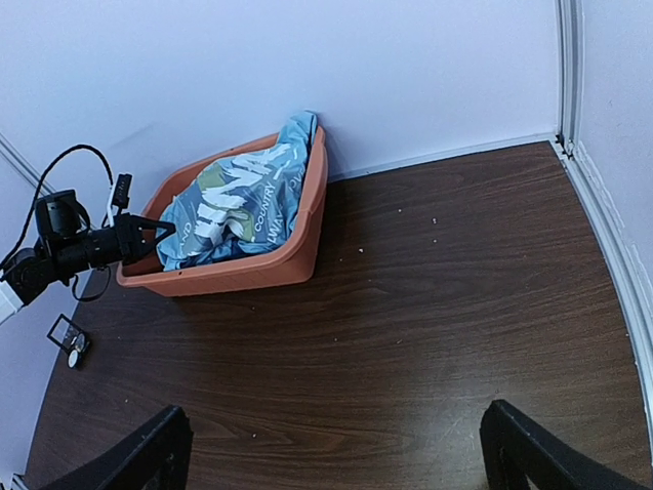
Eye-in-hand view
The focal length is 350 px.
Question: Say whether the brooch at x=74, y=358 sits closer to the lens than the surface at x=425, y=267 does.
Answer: No.

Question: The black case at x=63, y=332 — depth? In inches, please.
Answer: About 25.1 in.

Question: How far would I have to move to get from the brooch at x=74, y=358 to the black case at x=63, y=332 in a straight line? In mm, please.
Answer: About 83 mm.

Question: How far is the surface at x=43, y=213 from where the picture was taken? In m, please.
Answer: About 0.381 m.

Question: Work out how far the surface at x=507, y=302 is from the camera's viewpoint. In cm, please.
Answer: About 36.2 cm.

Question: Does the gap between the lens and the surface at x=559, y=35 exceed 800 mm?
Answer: No.

